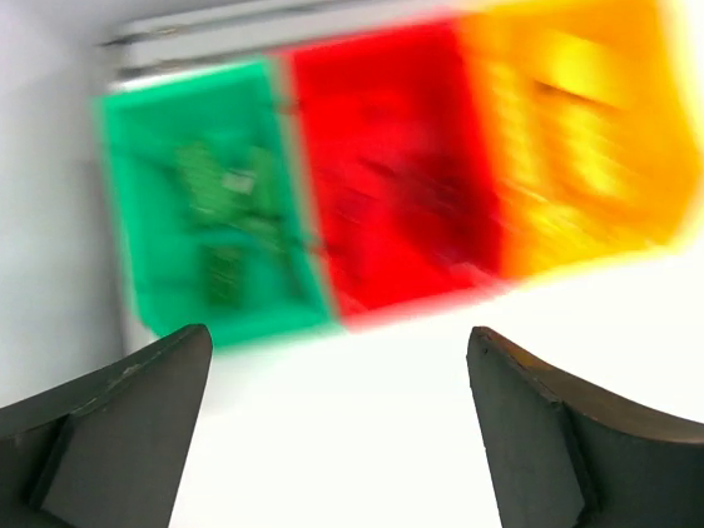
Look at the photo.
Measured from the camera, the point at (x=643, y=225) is 329mm away.
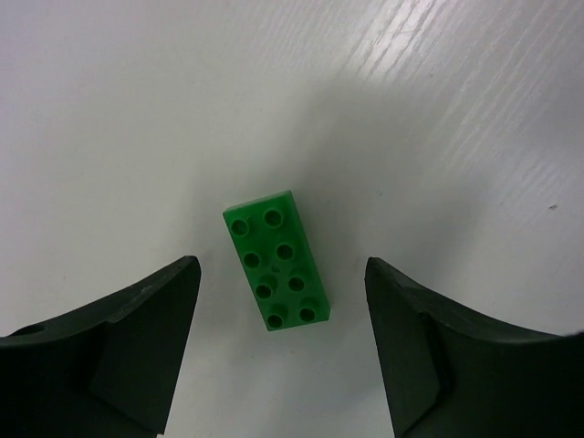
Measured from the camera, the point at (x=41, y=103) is 167mm away.
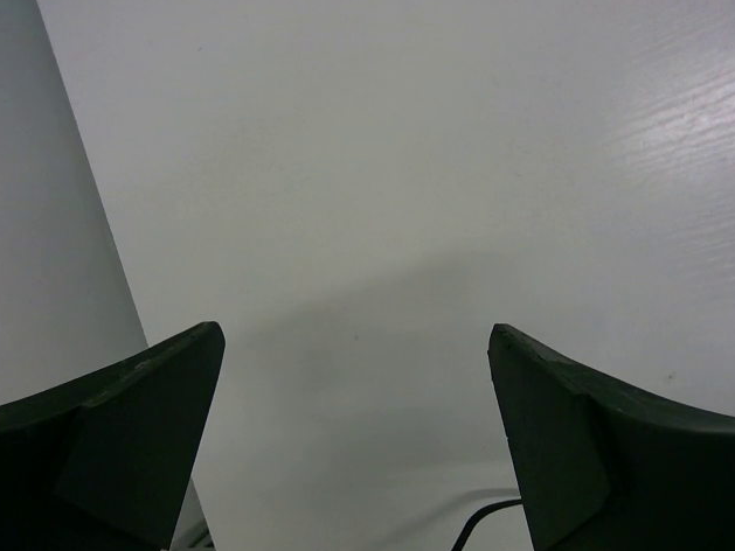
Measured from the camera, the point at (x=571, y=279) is 214mm away.
